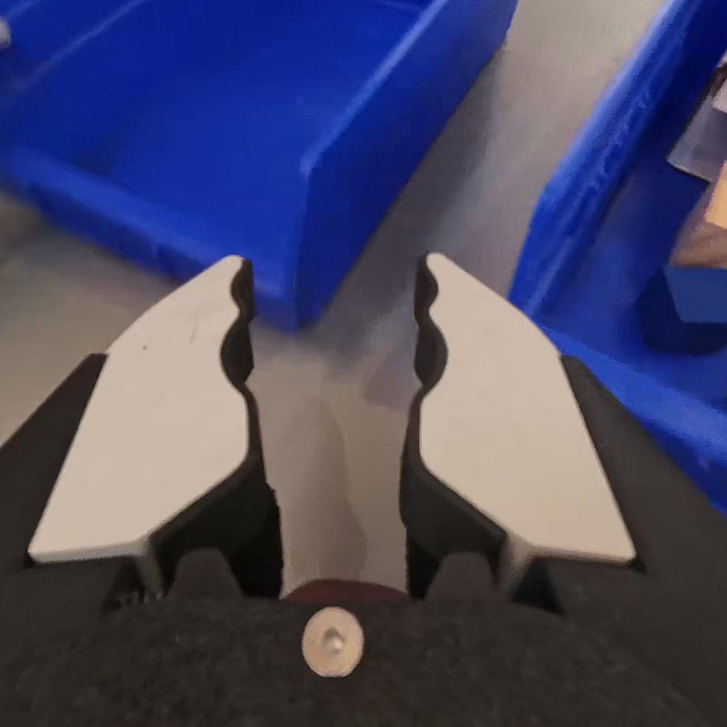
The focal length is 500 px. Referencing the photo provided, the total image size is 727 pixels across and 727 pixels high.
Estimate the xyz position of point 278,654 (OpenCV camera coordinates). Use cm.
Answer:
(-0.9, 2.8, 5.2)

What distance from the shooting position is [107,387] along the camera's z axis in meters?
0.083

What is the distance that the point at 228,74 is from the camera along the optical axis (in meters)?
0.307

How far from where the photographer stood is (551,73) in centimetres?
30.1

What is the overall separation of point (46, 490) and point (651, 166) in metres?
0.303

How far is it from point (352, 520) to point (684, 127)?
249mm

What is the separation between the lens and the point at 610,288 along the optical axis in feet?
0.751

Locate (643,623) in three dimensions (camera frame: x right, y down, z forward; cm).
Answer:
(3.0, 2.8, 6.1)

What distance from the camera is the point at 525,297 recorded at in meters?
0.155

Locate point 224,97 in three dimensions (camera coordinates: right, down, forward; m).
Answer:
(-0.091, -0.175, 0.296)

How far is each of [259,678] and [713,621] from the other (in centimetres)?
4.9

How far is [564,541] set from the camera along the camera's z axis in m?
0.067

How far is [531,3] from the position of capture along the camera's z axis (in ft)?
1.105

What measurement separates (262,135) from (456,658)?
289mm

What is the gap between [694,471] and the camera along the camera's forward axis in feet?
0.513

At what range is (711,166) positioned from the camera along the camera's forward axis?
246mm
